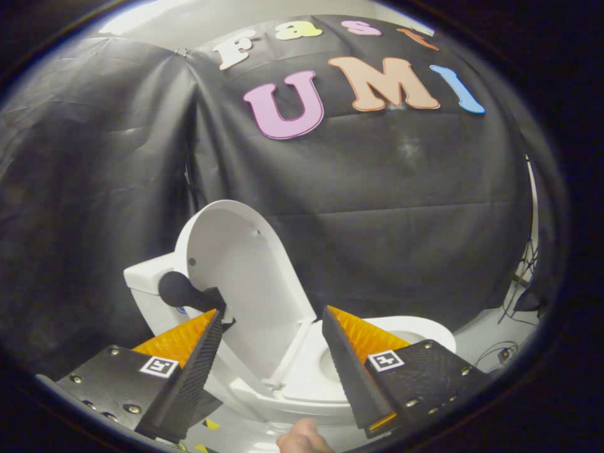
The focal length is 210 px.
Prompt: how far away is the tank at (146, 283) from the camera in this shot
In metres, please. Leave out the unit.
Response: 0.215

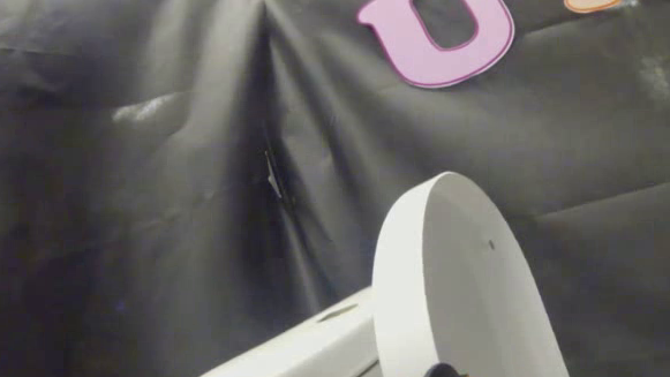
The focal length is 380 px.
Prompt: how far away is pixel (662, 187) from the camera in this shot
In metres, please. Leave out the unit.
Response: 0.488

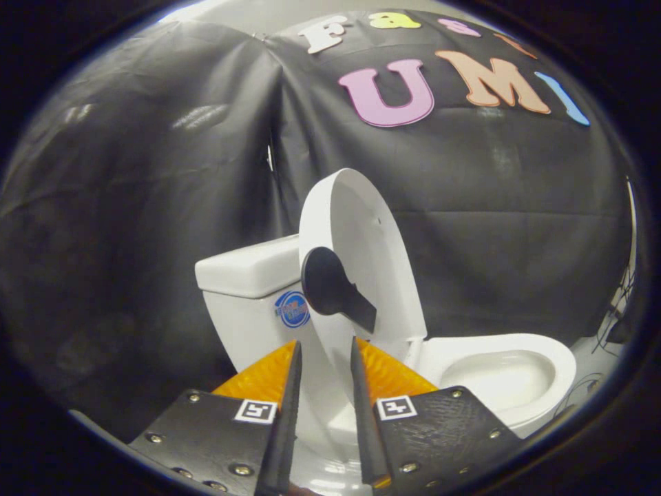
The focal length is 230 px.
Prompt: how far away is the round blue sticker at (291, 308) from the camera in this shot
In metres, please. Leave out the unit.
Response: 0.208

